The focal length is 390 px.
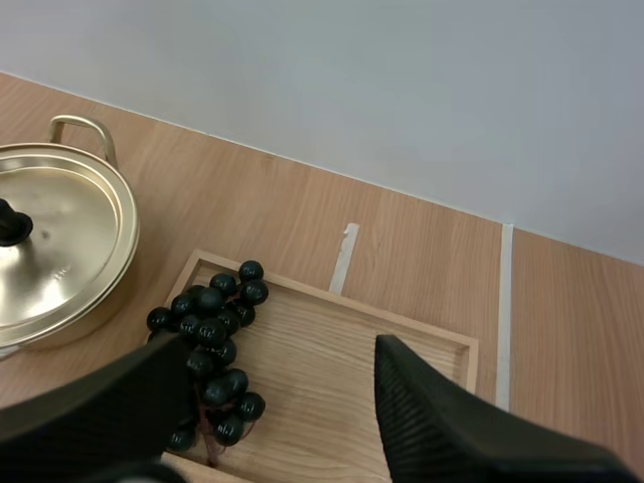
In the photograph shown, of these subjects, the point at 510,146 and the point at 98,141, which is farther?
the point at 98,141

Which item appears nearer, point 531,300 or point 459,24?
point 459,24

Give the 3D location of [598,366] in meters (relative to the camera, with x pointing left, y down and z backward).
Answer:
(-0.254, 0.113, -0.357)

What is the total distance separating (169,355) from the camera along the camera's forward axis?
110mm

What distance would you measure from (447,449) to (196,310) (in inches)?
10.02

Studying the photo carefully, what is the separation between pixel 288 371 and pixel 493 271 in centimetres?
23.0

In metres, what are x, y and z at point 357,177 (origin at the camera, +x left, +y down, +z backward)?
(-0.037, -0.075, -0.432)

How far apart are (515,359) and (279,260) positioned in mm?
236

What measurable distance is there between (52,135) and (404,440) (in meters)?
0.362

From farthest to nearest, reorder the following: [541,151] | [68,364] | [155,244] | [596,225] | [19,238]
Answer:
[596,225] > [155,244] > [541,151] > [68,364] > [19,238]

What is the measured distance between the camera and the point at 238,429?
25.9cm

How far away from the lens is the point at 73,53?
393 millimetres

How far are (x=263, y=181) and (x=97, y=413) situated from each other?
13.99 inches

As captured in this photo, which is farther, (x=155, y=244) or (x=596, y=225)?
(x=596, y=225)

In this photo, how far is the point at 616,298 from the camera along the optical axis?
39.7 cm

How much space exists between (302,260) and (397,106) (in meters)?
0.165

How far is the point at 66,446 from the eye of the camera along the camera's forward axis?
0.223 feet

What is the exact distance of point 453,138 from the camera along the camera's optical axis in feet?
1.159

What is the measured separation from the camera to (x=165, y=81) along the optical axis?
0.391m

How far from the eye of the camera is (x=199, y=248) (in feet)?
1.211

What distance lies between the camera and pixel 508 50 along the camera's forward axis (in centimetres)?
27.6

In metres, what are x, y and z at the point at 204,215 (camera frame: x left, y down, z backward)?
(0.119, -0.029, -0.387)

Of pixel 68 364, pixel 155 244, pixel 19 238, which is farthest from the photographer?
pixel 155 244
